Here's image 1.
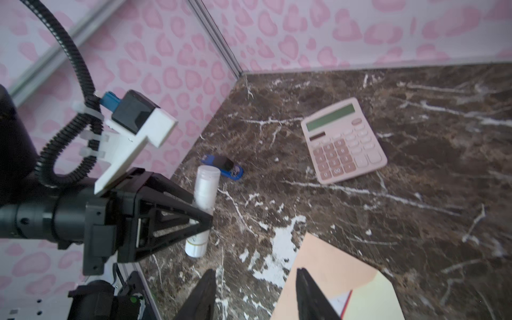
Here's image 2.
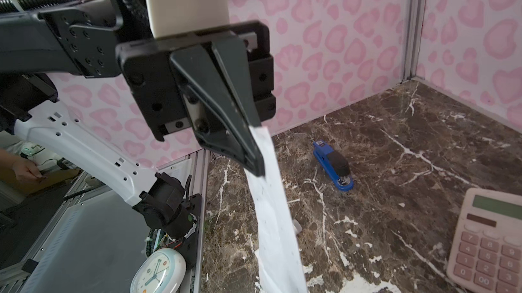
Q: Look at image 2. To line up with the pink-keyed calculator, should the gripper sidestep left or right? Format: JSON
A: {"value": "right"}
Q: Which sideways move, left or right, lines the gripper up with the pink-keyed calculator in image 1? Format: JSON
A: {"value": "right"}
